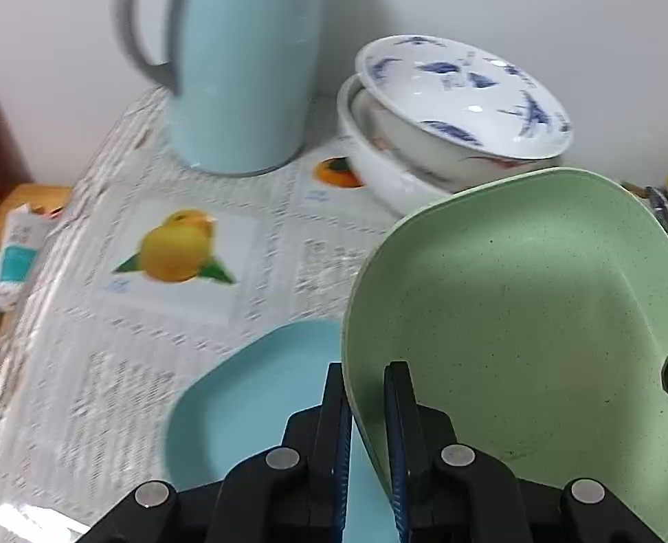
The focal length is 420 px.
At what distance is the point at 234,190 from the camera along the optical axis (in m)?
0.328

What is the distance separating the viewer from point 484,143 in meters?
0.361

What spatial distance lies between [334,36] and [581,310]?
0.348m

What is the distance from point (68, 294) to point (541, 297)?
28.4 cm

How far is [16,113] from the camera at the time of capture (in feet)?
1.426

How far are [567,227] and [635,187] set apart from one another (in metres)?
0.436

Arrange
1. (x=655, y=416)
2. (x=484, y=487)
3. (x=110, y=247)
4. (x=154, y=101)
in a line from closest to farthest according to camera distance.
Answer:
(x=484, y=487), (x=655, y=416), (x=110, y=247), (x=154, y=101)

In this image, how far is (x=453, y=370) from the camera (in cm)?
13.5

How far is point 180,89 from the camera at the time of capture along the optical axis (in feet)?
0.909

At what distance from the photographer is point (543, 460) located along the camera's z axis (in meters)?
0.126

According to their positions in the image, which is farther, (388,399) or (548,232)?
(548,232)

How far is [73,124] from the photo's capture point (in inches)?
17.87

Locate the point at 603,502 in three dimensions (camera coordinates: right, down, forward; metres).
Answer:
(0.046, 0.041, 0.055)

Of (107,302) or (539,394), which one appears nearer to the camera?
(539,394)

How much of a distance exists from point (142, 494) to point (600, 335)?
16.2cm

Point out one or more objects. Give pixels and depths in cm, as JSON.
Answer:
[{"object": "green plate", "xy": [531, 313], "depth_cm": 14.3}, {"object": "blue plate", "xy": [238, 415], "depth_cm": 22.1}, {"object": "pale blue jug", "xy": [246, 52], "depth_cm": 25.4}]

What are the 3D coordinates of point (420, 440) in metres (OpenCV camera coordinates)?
(0.018, 0.035, 0.082)

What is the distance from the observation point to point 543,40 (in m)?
0.344
